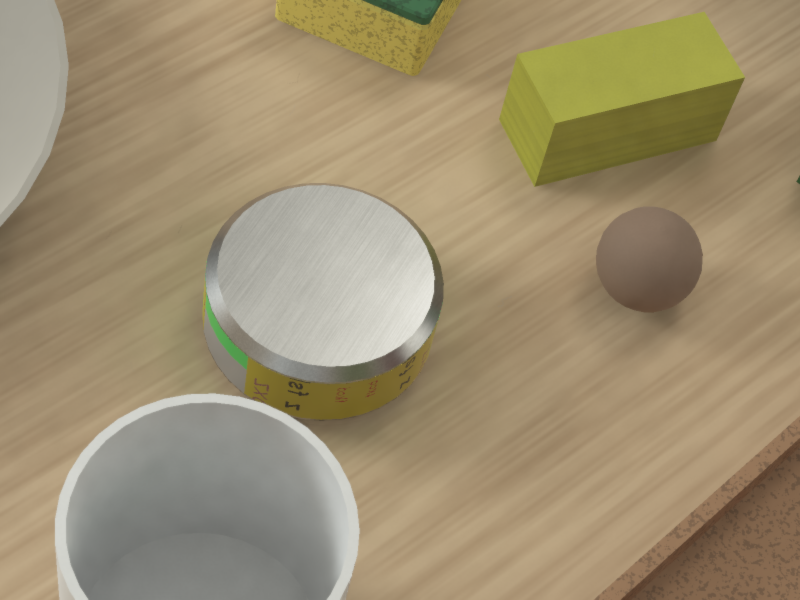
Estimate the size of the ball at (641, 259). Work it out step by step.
Physical size ≈ 3.9 cm
Opposite edges: (596, 259), (702, 259)
Apparent size = 702 - 596 = 106 px
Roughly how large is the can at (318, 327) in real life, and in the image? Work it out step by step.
Physical size ≈ 8.8 cm
Opposite edges: (307, 419), (336, 184)
Apparent size = sqrt((336 - 307)^2 + (419 - 184)^2) = 237 px
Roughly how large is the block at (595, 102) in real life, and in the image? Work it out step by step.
Physical size ≈ 9.6 cm
Opposite edges: (503, 126), (738, 66)
Apparent size = sqrt((738 - 503)^2 + (126 - 66)^2) = 243 px
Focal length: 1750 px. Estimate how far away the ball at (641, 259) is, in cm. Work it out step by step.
Depth = focal length * physical size / apparent size = 1750 * 3.9 / 106 = 64.4 cm
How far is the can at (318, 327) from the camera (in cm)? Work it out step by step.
Depth = focal length * physical size / apparent size = 1750 * 8.8 / 237 = 65.0 cm
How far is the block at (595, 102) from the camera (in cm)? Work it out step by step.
Depth = focal length * physical size / apparent size = 1750 * 9.6 / 243 = 69.1 cm
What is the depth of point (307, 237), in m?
0.624
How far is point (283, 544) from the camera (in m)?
0.576
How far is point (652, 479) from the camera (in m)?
0.629
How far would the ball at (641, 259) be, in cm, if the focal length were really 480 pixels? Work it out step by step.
Depth = focal length * physical size / apparent size = 480 * 3.9 / 106 = 17.7 cm
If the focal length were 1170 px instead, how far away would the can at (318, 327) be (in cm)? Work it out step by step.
Depth = focal length * physical size / apparent size = 1170 * 8.8 / 237 = 43.4 cm
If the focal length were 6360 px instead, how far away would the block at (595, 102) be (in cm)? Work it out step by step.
Depth = focal length * physical size / apparent size = 6360 * 9.6 / 243 = 251.3 cm
